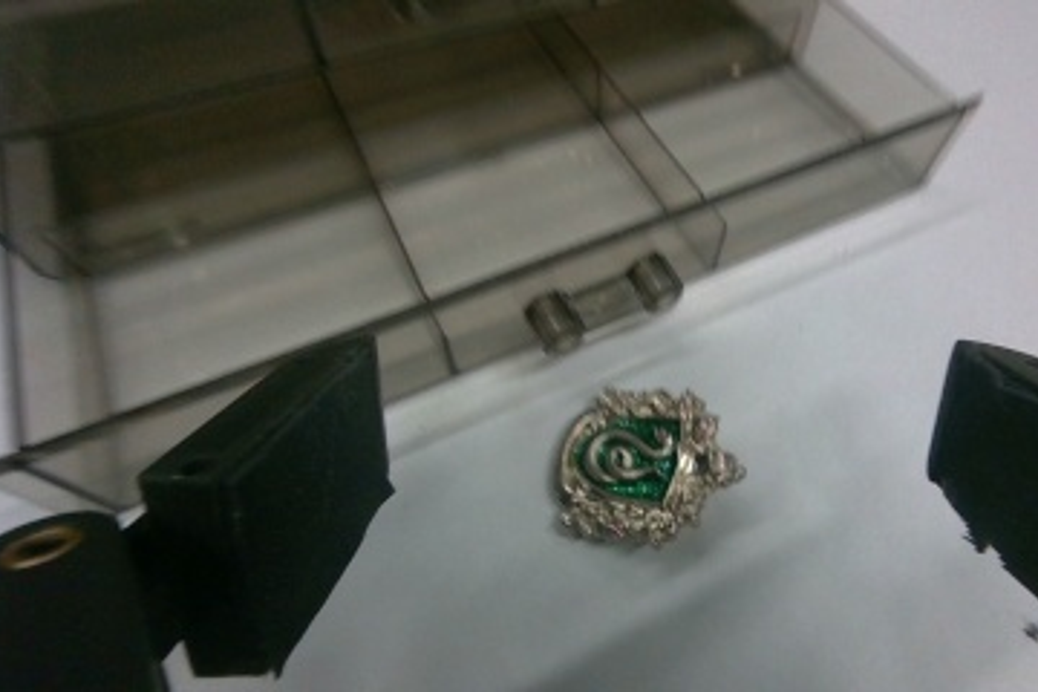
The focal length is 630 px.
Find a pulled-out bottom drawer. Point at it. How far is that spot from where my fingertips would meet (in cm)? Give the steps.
Where the fingertips would meet: pixel (653, 388), depth ≈ 11.4 cm
Pulled-out bottom drawer: pixel (465, 229), depth ≈ 17.4 cm
Ahead = object depth − fingertip depth = 17.4 − 11.4 = 6.0 cm
Right of the fingertips ≈ -4.7 cm
Down from the fingertips ≈ -4.0 cm
Total distance = √(ahead² + right² + down²) = √(6.0² + (-4.7)² + (-4.0)²) = 8.6 cm
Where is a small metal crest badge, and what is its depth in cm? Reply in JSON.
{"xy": [644, 465], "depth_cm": 12.8}
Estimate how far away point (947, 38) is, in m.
0.23
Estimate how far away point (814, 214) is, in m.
0.17
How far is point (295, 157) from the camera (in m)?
0.18
